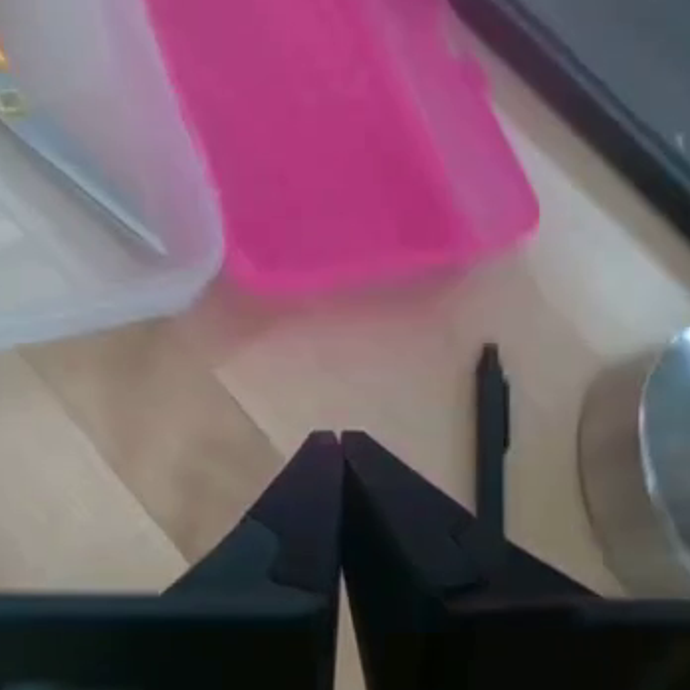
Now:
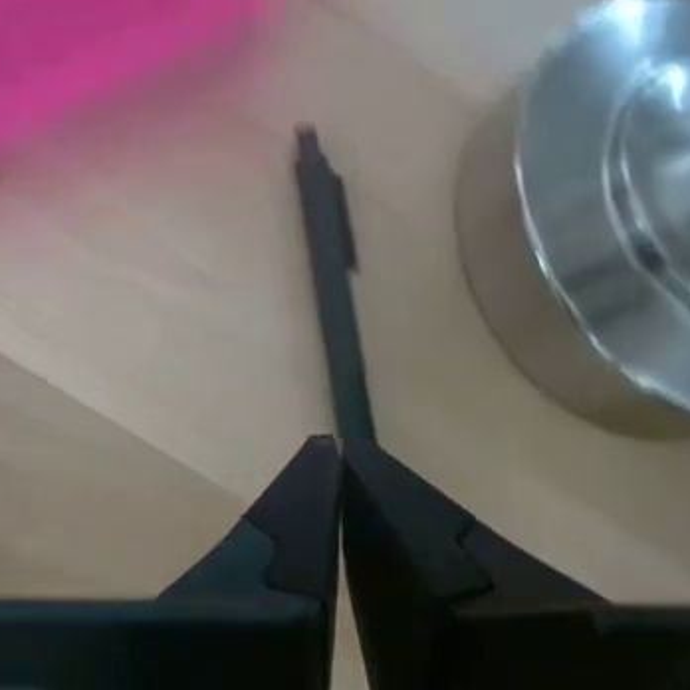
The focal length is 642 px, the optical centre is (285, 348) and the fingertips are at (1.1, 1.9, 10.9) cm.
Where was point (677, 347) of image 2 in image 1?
out of view
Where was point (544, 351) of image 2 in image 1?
[633, 551]
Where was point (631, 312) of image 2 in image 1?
out of view
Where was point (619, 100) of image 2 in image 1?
out of view
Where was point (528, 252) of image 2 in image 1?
[640, 473]
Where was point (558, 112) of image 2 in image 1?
[667, 385]
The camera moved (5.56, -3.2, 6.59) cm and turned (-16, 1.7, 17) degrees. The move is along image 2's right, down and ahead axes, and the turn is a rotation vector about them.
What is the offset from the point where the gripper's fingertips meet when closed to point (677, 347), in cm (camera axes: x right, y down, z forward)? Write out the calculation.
Match in image 1: out of view, so can't triangulate
Depth by eye ≈ 15.9 cm
Right of the camera = (x − centre x) × depth / focal length = (677 − 285) × 15.9 / 642 = 9.7 cm
Down from the camera = (y − centre y) × depth / focal length = (347 − 348) × 15.9 / 642 = 0.0 cm
From the fingertips = (right, down, depth) − fingertips = (9.7, 0.0, 15.9) − (1.1, 1.9, 10.9) = (8.6, -1.9, 5.0) cm
Between the fingers? no
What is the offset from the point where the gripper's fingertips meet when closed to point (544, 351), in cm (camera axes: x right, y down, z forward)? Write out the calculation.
Match in image 1: (633, 551)
Lens distortion: small
With the camera's turn undone = (633, 551) rotated by (16, -1.7, -17) degrees = (617, 265)
Disparity in y = 265 − 351 = -86 px
Pixels from centre = 265 − 348 = -83 px
Depth = (focal length × move down − pixels from centre × move ahead) / disparity = (642 × (-3.2) − (-83) × 6.59) / (-86) = (-2054.4 − (-546.97)) / (-86) = -1507.43 / (-86) = 17.5 cm
Right of the camera = (x − centre x) × depth / focal length = (544 − 285) × 17.5 / 642 = 7.1 cm
Down from the camera = (y − centre y) × depth / focal length = (351 − 348) × 17.5 / 642 = 0.1 cm
From the fingertips = (right, down, depth) − fingertips = (7.1, 0.1, 17.5) − (1.1, 1.9, 10.9) = (6.0, -1.8, 6.6) cm
Between the fingers? no
